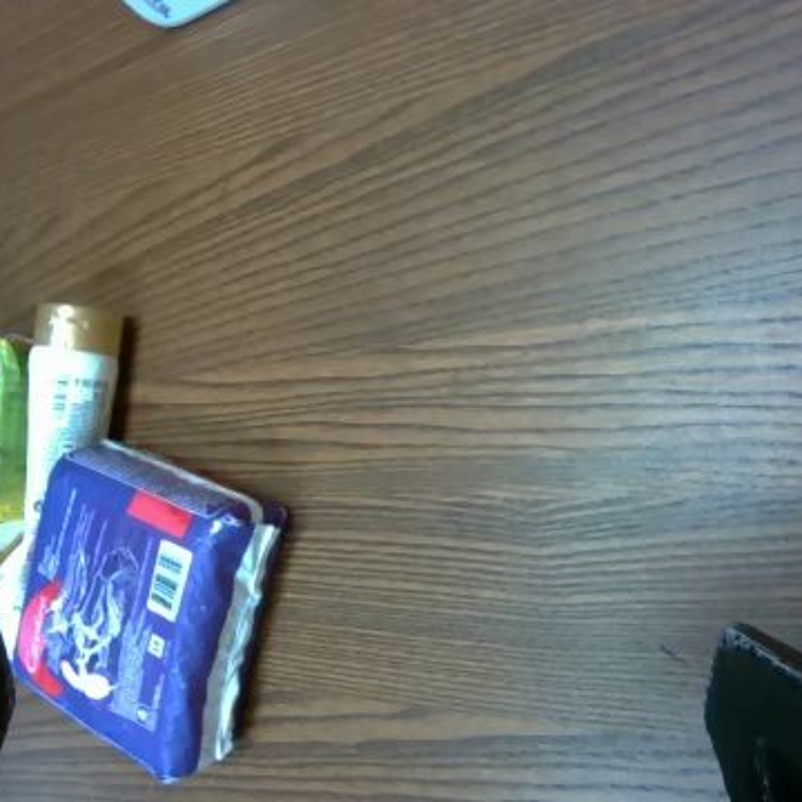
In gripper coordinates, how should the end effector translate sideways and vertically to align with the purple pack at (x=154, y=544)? Left 3.6in, down 5.0in.
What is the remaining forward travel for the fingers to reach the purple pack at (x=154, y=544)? 7.9in.
